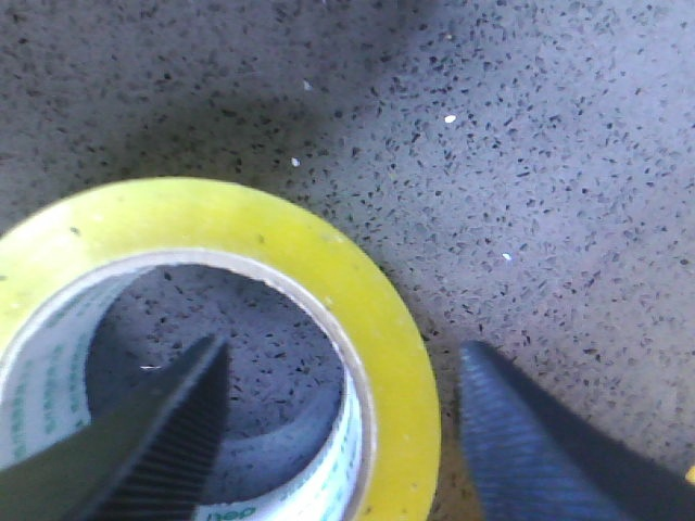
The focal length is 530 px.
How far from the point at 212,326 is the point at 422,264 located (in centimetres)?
6.5

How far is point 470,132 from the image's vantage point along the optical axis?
0.161 meters

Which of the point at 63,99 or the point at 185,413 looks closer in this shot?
the point at 185,413

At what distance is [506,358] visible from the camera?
0.333 ft

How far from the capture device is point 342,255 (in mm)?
107

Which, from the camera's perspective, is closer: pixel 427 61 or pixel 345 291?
pixel 345 291

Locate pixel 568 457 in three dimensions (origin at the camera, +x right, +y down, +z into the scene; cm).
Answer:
(3.1, 2.9, 7.4)

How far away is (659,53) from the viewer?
16.5 cm

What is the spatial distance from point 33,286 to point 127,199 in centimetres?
2.4

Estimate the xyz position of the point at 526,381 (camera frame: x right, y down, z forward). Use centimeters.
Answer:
(3.2, 2.3, 9.4)

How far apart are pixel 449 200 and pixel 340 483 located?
0.279 feet

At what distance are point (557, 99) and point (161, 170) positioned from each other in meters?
0.119

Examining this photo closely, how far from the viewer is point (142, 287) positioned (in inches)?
5.94

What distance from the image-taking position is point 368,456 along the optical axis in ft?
0.373

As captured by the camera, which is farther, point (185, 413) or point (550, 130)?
point (550, 130)

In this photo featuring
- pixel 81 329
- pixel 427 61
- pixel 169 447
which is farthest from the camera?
pixel 427 61

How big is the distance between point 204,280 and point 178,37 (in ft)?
0.222

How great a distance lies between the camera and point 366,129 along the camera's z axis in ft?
0.515

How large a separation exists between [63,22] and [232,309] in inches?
3.54

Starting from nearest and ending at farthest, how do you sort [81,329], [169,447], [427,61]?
1. [169,447]
2. [81,329]
3. [427,61]

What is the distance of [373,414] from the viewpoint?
11.2cm

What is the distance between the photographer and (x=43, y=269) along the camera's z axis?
103mm

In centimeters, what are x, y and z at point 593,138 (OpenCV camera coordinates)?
(7.6, -3.3, 16.5)
